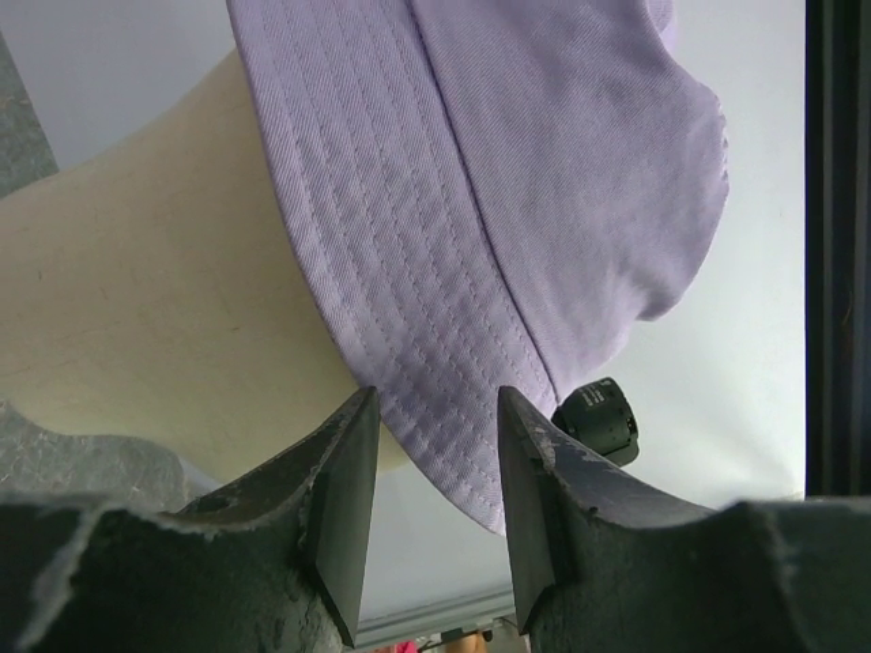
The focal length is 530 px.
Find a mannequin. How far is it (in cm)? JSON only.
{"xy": [161, 320], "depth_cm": 17.2}
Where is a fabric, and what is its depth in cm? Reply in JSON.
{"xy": [497, 169], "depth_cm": 13.8}
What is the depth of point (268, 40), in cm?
11.8
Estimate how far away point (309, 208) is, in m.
0.122
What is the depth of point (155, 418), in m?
0.195
